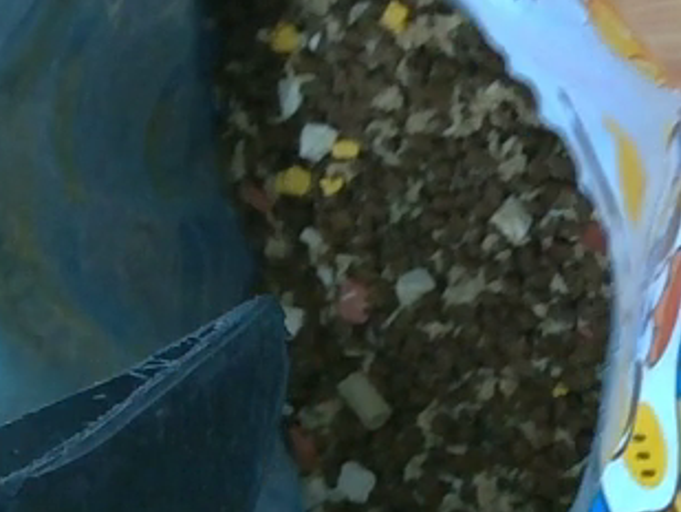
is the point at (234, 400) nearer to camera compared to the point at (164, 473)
no
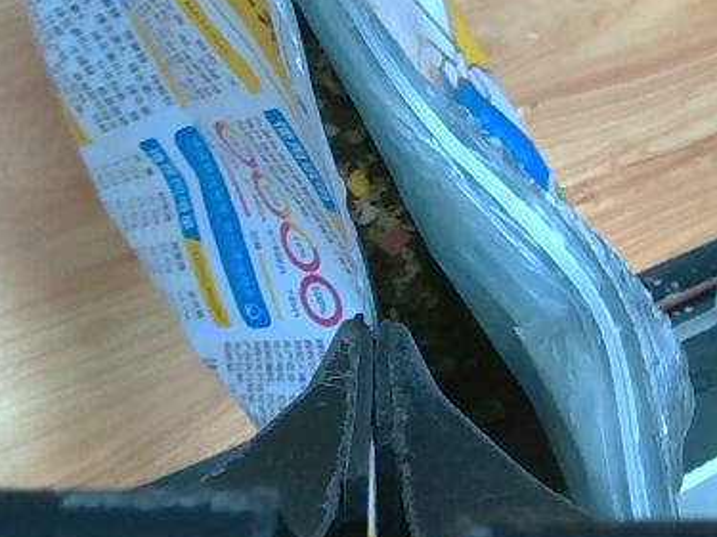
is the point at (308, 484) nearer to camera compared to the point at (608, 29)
yes
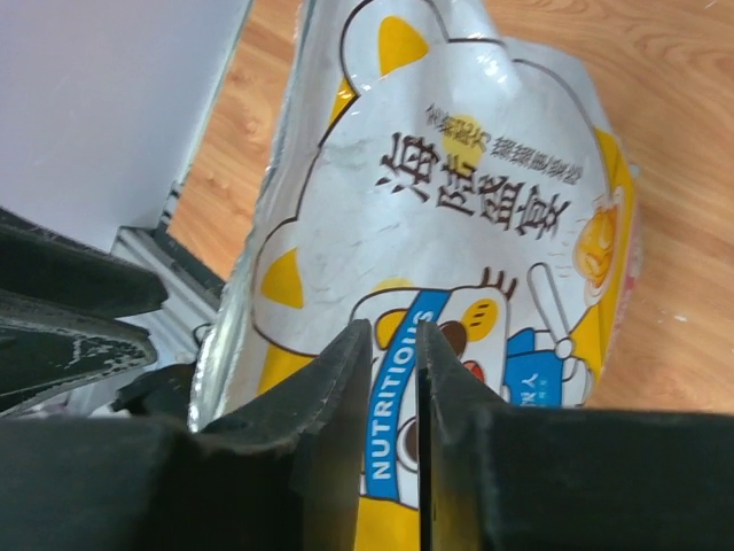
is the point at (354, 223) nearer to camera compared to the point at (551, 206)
yes
